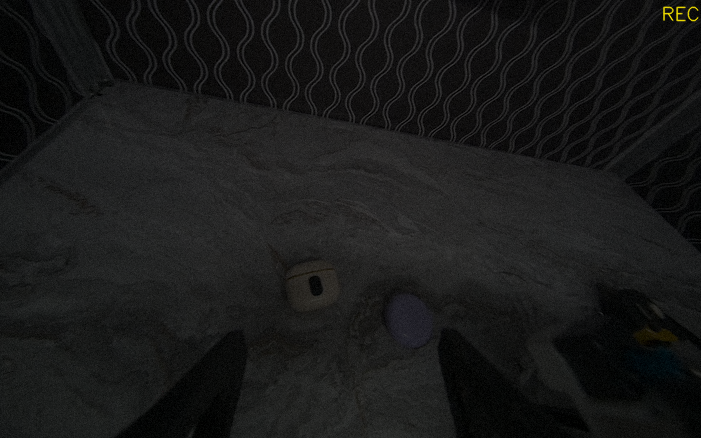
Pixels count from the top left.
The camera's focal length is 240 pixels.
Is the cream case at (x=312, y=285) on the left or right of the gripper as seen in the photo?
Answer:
Compared with the jaws, the cream case at (x=312, y=285) is off to the left.
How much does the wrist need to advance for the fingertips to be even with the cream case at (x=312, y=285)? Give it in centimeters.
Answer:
The approach depth from the fingertips to the cream case at (x=312, y=285) is about 12.4 cm.
